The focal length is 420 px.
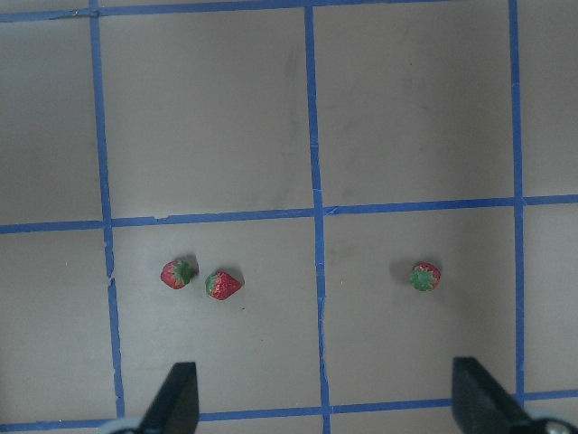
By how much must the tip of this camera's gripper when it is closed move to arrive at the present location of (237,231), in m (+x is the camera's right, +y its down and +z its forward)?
(-0.074, -0.042, 0.325)

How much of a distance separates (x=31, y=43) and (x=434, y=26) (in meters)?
0.453

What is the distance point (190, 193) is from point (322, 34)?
23.4 cm

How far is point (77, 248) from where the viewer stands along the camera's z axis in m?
0.482

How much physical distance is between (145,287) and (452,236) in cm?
36.3

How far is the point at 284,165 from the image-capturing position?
0.481 metres

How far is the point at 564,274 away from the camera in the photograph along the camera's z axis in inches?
19.59

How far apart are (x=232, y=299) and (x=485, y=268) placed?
0.301 metres

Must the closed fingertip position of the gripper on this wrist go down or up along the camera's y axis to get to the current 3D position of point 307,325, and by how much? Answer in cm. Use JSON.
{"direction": "down", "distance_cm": 6.9}

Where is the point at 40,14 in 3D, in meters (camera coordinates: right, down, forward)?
(-0.278, -0.226, 0.463)

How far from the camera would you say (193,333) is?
19.42 inches

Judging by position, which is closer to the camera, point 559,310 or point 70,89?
point 70,89

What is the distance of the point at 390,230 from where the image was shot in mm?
490

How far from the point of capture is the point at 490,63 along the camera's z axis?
0.477 meters

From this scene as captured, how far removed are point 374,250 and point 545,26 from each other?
321mm

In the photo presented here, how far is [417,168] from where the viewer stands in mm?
485

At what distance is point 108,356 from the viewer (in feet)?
1.614

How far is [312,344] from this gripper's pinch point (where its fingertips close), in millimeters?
349

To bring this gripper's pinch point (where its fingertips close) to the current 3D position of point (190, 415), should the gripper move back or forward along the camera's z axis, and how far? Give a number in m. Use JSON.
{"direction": "back", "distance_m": 0.025}

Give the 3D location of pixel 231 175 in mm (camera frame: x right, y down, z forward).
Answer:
(-67, -49, 481)

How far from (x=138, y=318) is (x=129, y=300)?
2.4 cm

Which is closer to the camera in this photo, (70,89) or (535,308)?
(70,89)

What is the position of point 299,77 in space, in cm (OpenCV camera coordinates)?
(1.0, -16.0, 47.4)

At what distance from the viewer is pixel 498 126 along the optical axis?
1.585 feet
